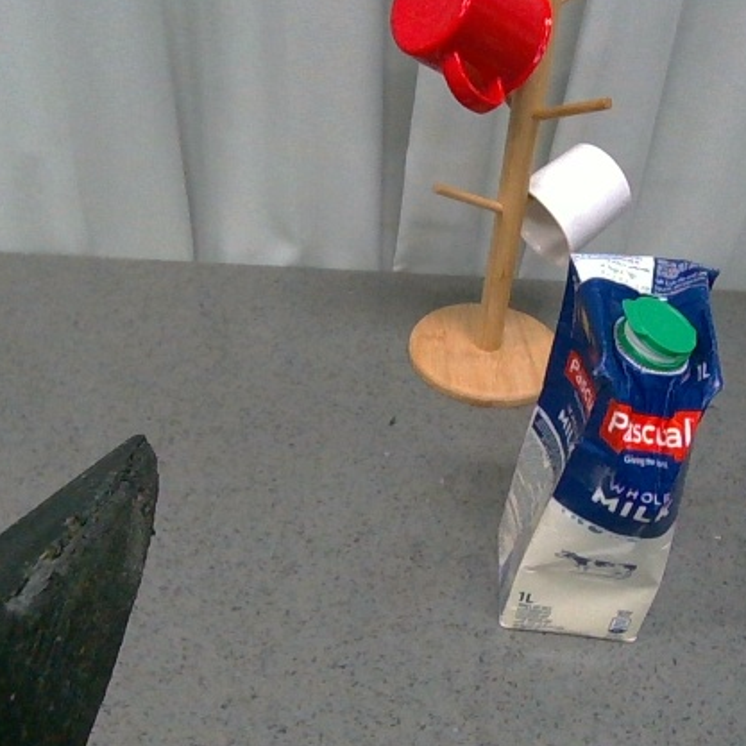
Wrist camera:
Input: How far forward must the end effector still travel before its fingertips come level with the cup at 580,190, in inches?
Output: 16.3
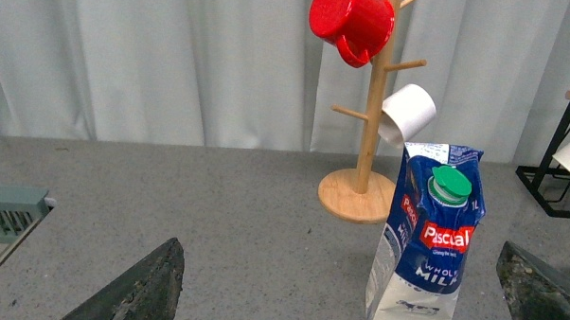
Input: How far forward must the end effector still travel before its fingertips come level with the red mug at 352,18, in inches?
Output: 13.4
